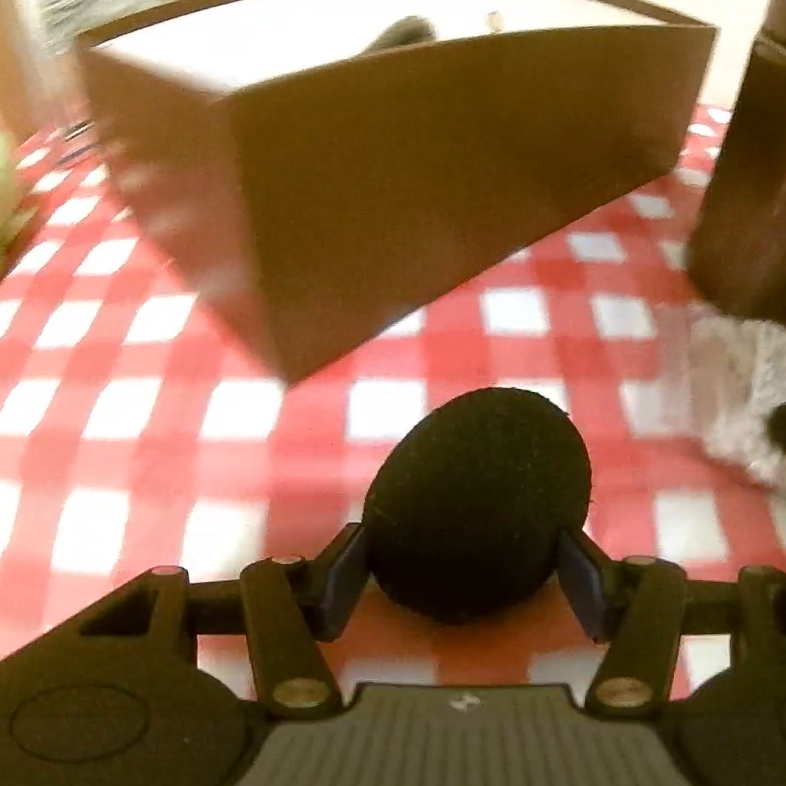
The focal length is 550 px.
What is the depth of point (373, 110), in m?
0.15
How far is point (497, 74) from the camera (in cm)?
17.2
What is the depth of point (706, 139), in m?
0.42
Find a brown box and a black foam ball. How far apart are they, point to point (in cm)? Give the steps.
Brown box: pixel (321, 199), depth: about 15.7 cm
Black foam ball: pixel (468, 505), depth: about 13.4 cm
Offset in the image plane: about 9.9 cm
Depth offset = 15.7 - 13.4 = 2.3 cm
Total distance = sqrt(offset in the image plane^2 + depth offset^2) = sqrt(9.9^2 + 2.3^2) = 10.2 cm
